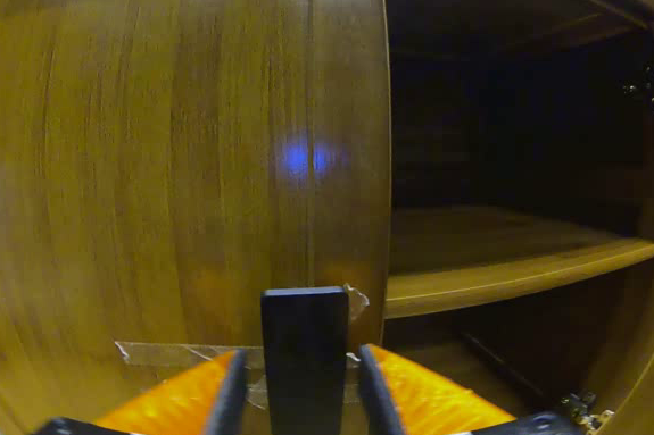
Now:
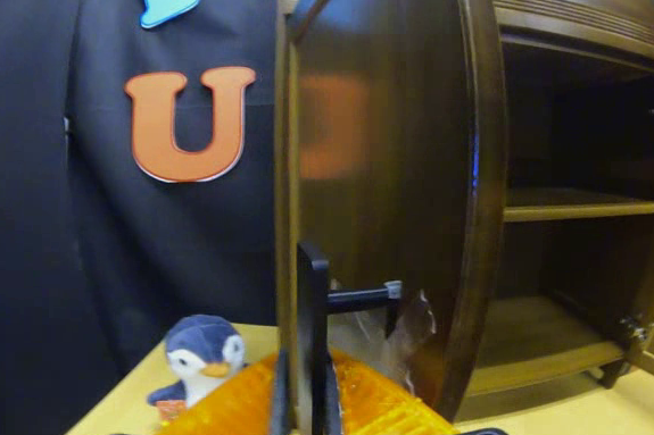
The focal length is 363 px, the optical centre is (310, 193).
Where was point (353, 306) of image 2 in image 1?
moved
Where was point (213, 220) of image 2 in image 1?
hidden
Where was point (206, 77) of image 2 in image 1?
hidden
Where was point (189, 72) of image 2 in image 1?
hidden
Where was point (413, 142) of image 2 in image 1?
moved
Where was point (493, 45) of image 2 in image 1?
moved
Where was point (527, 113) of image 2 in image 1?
[431, 100]
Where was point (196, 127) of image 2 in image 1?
hidden
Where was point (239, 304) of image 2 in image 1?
hidden
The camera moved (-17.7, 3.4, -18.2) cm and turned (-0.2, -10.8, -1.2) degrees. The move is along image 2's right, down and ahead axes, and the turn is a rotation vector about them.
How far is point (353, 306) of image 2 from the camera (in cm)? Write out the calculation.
Same point in image 1: it moved, so can't triangulate
Depth ~ 13.2 cm
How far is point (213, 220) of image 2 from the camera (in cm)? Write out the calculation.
Same point in image 1: hidden, so can't triangulate
Depth ~ 78.1 cm
